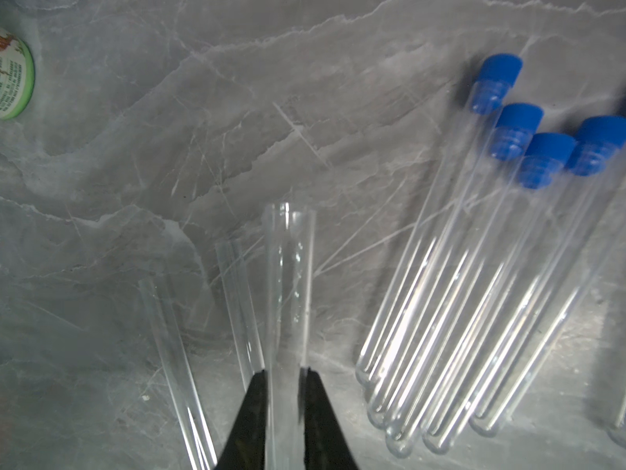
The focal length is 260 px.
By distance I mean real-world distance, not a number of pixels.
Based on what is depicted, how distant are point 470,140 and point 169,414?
238 mm

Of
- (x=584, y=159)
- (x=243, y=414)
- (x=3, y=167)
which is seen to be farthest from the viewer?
(x=3, y=167)

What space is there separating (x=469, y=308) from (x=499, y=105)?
9.0 cm

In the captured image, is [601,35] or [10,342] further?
[10,342]

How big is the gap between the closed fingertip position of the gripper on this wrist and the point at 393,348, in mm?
69

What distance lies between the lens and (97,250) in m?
0.179

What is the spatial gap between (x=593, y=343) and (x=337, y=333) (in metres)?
0.115

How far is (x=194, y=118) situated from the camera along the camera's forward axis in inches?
6.40

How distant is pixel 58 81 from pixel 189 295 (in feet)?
0.602

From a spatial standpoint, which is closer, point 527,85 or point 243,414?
point 243,414

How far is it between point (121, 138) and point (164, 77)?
5.0cm

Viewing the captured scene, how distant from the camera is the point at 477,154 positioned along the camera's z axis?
0.441ft

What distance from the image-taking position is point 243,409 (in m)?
0.070

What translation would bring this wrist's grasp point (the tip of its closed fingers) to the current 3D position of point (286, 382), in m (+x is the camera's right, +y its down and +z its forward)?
(-0.009, 0.031, 0.059)

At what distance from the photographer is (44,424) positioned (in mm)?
194

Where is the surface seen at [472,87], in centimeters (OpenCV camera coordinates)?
(7.5, -6.5, 13.0)

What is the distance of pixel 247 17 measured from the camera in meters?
0.154

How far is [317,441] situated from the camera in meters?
0.065

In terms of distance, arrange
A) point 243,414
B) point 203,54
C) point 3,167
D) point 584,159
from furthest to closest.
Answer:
1. point 3,167
2. point 203,54
3. point 584,159
4. point 243,414

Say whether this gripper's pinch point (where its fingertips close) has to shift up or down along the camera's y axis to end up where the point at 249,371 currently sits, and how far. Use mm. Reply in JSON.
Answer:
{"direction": "down", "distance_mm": 28}

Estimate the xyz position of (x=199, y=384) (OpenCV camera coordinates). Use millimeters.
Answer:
(-74, 91, 166)

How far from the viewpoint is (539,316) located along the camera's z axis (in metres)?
0.131

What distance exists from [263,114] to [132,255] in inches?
4.96

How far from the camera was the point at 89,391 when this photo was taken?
184 millimetres

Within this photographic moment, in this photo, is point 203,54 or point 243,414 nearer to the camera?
point 243,414

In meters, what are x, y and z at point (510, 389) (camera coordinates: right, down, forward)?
(0.095, 0.070, 0.134)

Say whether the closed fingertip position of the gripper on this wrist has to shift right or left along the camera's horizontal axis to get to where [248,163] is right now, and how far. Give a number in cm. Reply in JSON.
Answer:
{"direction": "left", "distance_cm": 3.3}
